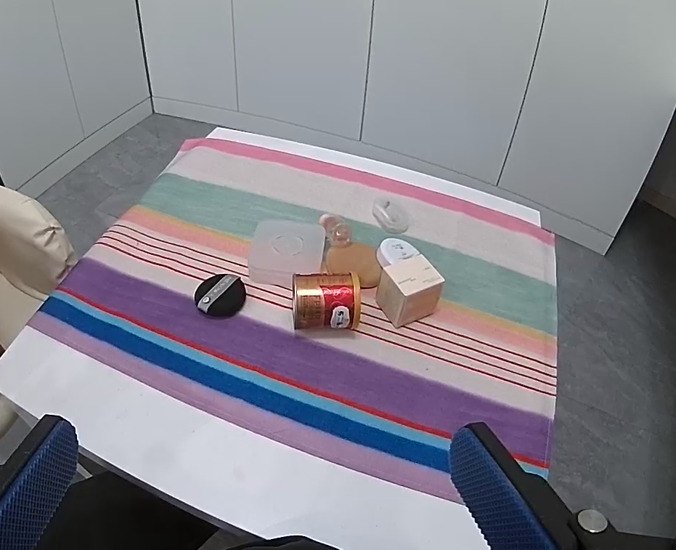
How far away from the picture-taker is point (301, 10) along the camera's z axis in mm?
1204

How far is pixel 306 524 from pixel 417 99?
1237mm

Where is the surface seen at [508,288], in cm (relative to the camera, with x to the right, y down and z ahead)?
(21.1, 1.5, 52.4)

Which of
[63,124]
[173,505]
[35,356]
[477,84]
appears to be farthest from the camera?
[63,124]

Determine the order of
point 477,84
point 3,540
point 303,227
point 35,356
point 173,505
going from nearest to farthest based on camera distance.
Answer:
point 3,540 < point 173,505 < point 35,356 < point 303,227 < point 477,84

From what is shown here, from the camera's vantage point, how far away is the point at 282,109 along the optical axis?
148.7cm

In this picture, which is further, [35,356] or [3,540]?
[35,356]

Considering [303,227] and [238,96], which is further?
[238,96]

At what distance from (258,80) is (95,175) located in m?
0.662

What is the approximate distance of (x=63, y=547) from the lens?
235 millimetres

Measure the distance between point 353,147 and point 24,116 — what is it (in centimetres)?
110.2

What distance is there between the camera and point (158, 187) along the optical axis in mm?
591

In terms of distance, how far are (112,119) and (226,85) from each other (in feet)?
1.529

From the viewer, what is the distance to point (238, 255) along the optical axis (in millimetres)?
513

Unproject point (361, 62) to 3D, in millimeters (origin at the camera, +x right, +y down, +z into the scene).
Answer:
(91, -647, 1264)

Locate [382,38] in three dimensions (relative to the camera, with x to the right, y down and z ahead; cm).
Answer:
(15.4, -68.9, 118.6)

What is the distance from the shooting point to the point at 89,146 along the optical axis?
1.431 m

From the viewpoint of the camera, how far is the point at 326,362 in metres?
0.428

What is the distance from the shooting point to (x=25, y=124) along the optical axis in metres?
1.113

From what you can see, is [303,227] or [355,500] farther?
[303,227]

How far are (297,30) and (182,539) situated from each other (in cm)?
136.8

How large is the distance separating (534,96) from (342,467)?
1.159 m

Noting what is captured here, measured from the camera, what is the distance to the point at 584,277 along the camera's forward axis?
1.257 meters
